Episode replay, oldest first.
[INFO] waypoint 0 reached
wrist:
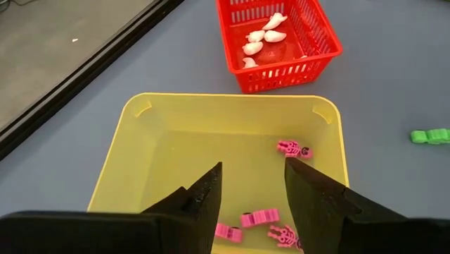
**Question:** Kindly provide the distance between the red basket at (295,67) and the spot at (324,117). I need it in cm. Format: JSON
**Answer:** {"result_cm": 6.6}

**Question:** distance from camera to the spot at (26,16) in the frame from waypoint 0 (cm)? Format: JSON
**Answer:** {"result_cm": 170.2}

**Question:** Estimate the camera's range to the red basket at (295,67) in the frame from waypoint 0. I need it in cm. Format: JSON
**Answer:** {"result_cm": 23.2}

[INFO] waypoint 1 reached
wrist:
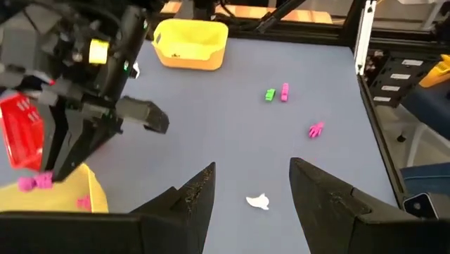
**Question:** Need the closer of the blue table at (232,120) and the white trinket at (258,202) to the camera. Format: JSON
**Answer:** {"result": "white trinket"}

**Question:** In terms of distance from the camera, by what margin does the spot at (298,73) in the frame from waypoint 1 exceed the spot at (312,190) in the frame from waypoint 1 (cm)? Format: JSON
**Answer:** {"result_cm": 41.9}

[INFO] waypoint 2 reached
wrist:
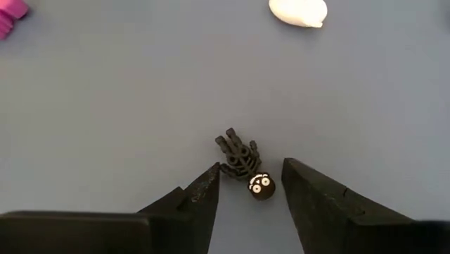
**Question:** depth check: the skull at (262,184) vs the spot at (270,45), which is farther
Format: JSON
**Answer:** {"result": "spot at (270,45)"}

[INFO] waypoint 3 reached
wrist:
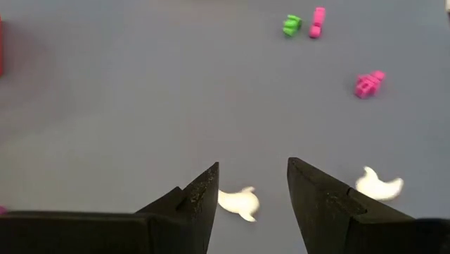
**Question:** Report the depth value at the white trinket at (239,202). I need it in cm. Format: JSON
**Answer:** {"result_cm": 14.8}

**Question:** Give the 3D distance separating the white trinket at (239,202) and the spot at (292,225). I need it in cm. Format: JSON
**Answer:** {"result_cm": 3.9}

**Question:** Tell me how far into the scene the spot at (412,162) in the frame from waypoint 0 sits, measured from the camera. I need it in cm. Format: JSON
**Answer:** {"result_cm": 21.9}

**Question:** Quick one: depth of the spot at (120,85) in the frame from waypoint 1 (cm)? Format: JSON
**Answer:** {"result_cm": 25.0}

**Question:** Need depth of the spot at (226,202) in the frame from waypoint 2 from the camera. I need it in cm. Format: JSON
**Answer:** {"result_cm": 10.4}

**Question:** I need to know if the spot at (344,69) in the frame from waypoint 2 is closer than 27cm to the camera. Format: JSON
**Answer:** {"result": true}

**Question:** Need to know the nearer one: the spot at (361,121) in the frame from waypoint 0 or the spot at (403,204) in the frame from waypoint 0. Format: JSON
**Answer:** {"result": "spot at (403,204) in the frame from waypoint 0"}

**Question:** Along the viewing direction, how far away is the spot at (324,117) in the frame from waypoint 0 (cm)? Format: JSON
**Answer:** {"result_cm": 19.5}

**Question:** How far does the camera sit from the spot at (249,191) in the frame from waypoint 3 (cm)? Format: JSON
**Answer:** {"result_cm": 15.8}

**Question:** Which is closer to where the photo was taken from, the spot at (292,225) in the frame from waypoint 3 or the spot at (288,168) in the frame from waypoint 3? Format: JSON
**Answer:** {"result": "spot at (288,168) in the frame from waypoint 3"}

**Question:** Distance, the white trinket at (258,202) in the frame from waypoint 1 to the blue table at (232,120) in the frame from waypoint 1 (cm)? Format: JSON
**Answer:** {"result_cm": 15.8}

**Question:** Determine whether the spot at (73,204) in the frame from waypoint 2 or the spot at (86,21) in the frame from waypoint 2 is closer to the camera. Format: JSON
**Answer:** {"result": "spot at (73,204) in the frame from waypoint 2"}

